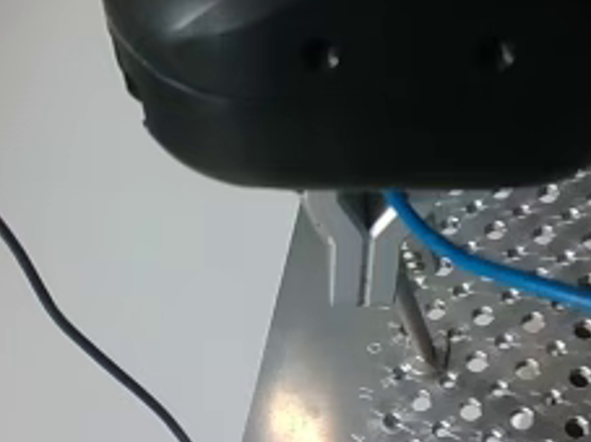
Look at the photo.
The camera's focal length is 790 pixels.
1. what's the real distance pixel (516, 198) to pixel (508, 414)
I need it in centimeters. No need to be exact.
10 cm.
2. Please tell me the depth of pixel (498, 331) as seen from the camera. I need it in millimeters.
326 mm.
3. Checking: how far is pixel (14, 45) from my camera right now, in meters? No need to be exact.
0.51 m.
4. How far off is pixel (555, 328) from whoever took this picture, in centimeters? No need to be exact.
32 cm.
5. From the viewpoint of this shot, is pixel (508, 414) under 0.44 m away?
Yep.
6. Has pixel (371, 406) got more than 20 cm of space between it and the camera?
Yep.
